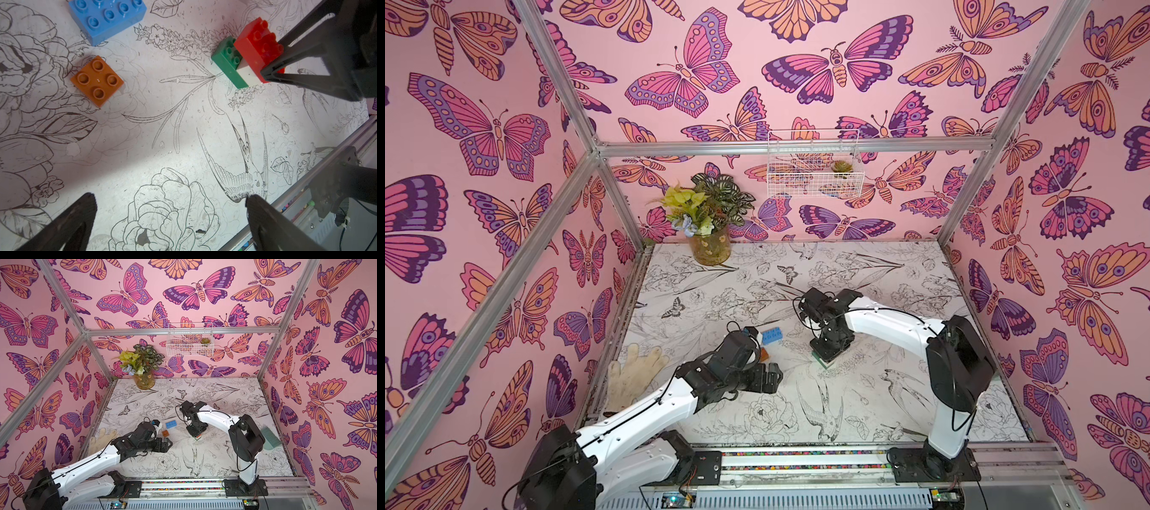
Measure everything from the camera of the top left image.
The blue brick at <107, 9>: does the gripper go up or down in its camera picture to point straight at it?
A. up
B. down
A. up
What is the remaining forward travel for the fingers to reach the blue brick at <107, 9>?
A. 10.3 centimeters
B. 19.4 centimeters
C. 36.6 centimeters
A. 10.3 centimeters
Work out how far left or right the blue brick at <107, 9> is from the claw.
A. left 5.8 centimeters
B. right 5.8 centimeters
A. left 5.8 centimeters
